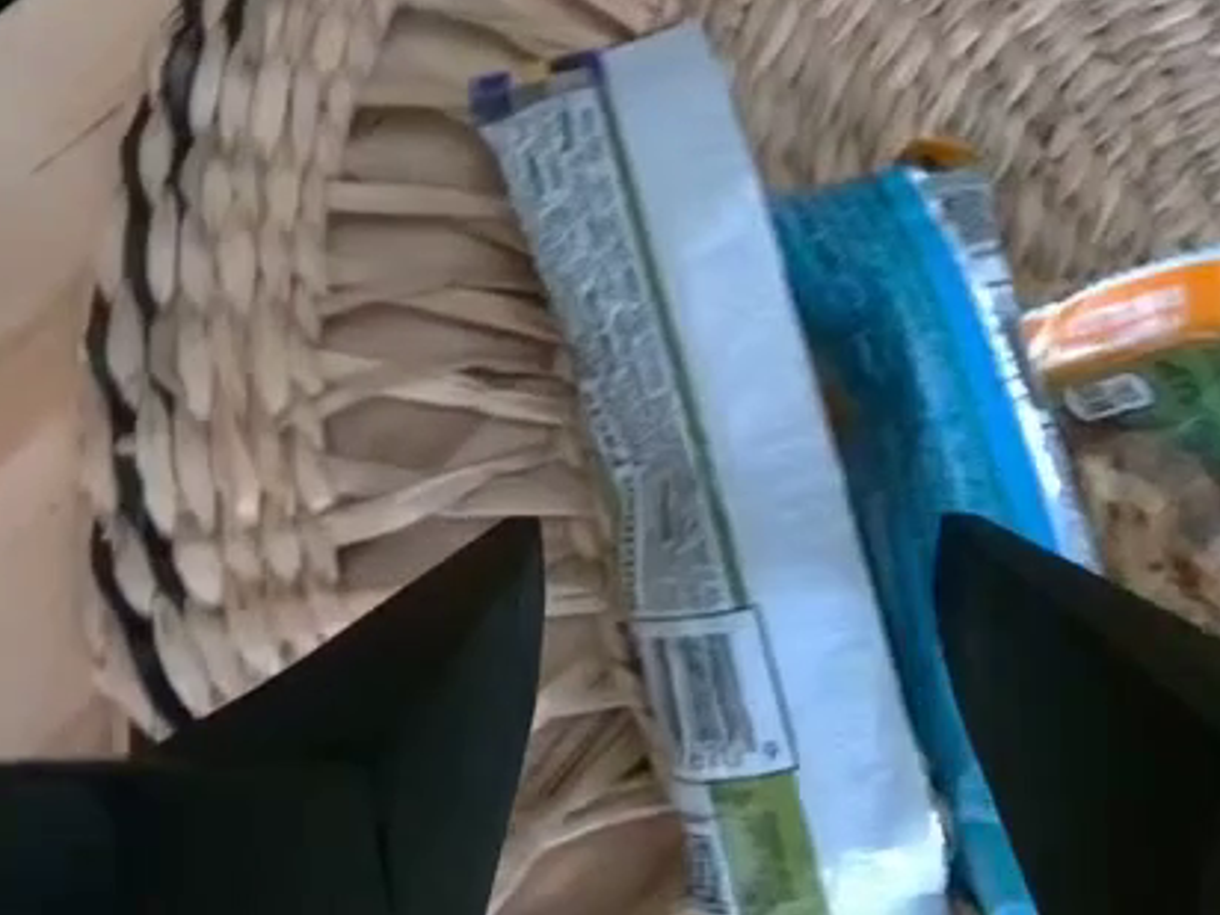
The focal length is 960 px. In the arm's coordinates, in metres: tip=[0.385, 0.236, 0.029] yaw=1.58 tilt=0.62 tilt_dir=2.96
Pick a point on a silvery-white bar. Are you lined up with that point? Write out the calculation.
Silvery-white bar: pixel (679, 472)
Going straight down, the gripper lands at: (734, 550)
Gap right in the image ≈ -0.007 m
Gap up in the image ≈ 0.010 m
Image right, in the arm's axes = (cos(yaw), sin(yaw)) = (cos(1.58), sin(1.58)) = (-0.009, 1.000)
Image up, in the arm's axes = (-sin(yaw), cos(yaw)) = (-1.000, -0.009)
Move = gap right * image right + gap up * image up = -0.007 * (-0.009, 1.000) + 0.010 * (-1.000, -0.009) = (-0.010, -0.007) m
New position = tip + move = (0.385, 0.236) + (-0.010, -0.007) = (0.375, 0.229) m
Length of the move = sqrt((-0.010)^2 + (-0.007)^2) = 0.012 m
Lined up (within 0.02 m)? 0.012 < 0.02, so yes
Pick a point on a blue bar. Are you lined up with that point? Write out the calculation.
Blue bar: pixel (916, 416)
Going straight down, the gripper lands at: (734, 550)
Gap right in the image ≈ 0.025 m
Gap up in the image ≈ 0.018 m
Image right, in the arm's axes = (cos(yaw), sin(yaw)) = (cos(1.58), sin(1.58)) = (-0.009, 1.000)
Image up, in the arm's axes = (-sin(yaw), cos(yaw)) = (-1.000, -0.009)
Move = gap right * image right + gap up * image up = 0.025 * (-0.009, 1.000) + 0.018 * (-1.000, -0.009) = (-0.018, 0.025) m
New position = tip + move = (0.385, 0.236) + (-0.018, 0.025) = (0.367, 0.261) m
Length of the move = sqrt((-0.018)^2 + 0.025^2) = 0.031 m
Lined up (within 0.02 m)? 0.031 >= 0.02, so no
